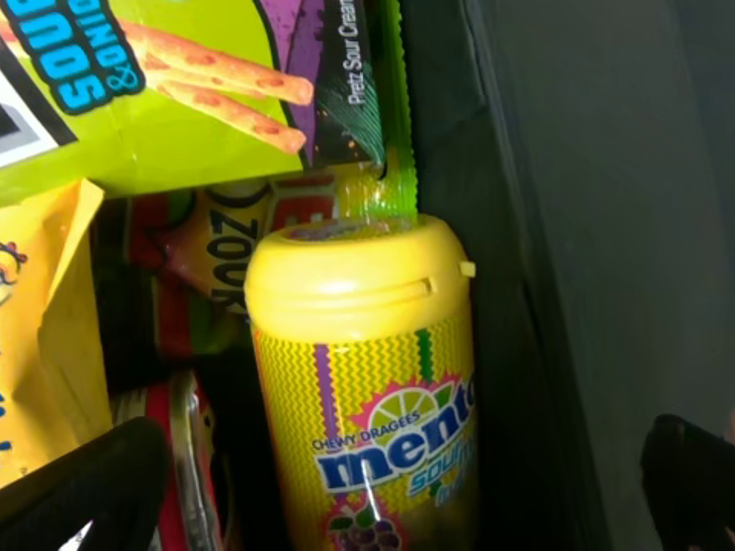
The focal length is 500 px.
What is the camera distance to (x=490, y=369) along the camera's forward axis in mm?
133

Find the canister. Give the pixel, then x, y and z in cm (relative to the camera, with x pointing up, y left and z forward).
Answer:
[365,381], at (-2.3, 0.0, 11.0)

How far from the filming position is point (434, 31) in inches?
4.87

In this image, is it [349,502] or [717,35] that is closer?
[349,502]

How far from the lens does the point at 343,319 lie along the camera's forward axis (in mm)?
108

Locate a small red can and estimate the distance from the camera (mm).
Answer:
[193, 478], 107 mm

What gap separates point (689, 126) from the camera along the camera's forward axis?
233mm

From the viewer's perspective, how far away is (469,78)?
11.6cm

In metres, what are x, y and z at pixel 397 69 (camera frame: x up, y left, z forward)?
(0.058, -0.009, 0.138)

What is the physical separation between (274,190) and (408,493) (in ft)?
0.274

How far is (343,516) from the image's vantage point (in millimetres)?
118

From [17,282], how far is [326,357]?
5.8 centimetres

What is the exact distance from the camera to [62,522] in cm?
7.3

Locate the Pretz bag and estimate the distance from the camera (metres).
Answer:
(219, 77), 0.099 metres

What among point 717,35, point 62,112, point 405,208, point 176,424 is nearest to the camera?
point 62,112

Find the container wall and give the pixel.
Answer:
(585, 230)

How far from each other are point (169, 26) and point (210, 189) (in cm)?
4.3

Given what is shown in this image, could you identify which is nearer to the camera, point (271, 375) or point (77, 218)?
point (77, 218)

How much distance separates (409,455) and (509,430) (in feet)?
0.105

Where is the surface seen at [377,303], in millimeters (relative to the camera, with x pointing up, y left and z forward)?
(-6, -2, 108)

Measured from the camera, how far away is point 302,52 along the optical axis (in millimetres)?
106
